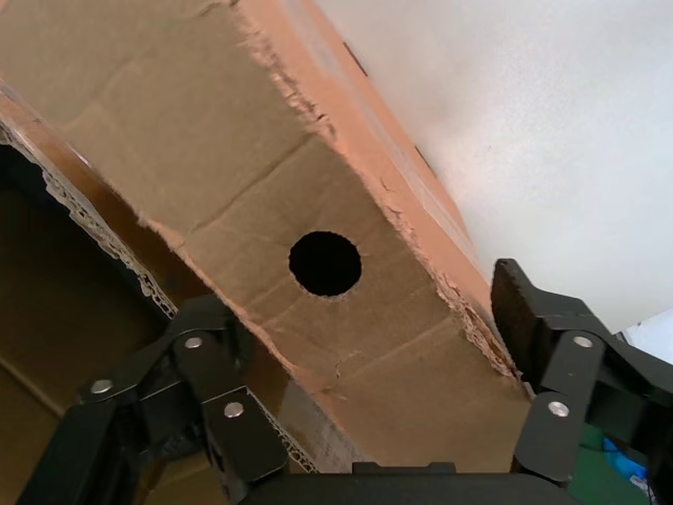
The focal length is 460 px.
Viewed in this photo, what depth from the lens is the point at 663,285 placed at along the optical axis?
1.289 ft

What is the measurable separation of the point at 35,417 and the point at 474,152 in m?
0.41

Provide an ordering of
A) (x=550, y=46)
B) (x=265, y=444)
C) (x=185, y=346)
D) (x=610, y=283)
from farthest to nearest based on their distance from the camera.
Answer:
(x=610, y=283)
(x=550, y=46)
(x=185, y=346)
(x=265, y=444)

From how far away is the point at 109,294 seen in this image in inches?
18.01

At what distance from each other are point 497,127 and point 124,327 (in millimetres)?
392

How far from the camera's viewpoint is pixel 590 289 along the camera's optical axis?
40.0 cm

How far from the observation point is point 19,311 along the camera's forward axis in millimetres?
388

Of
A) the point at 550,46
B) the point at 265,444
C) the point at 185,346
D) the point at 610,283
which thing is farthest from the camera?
the point at 610,283

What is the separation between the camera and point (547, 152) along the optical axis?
1.123 ft

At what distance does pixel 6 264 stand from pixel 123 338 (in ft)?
0.40

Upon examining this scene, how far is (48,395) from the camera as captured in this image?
15.05 inches

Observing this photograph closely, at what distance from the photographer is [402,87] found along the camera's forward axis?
0.33m

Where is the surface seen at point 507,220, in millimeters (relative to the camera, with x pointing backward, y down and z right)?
(-372, -26, 140)

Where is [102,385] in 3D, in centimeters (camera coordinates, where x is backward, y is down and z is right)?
(-10.1, 3.0, -5.2)

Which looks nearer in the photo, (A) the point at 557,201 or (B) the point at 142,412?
(B) the point at 142,412

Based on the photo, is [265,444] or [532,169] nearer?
[265,444]

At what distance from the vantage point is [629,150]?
1.107ft

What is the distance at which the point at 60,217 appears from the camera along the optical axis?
1.439 ft

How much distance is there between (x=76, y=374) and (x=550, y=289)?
1.412 feet

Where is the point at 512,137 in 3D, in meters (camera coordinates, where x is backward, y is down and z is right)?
(-0.338, -0.086, 0.131)

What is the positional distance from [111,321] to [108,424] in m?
0.40

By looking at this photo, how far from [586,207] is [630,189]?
0.03m

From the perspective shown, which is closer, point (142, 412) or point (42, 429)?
point (142, 412)
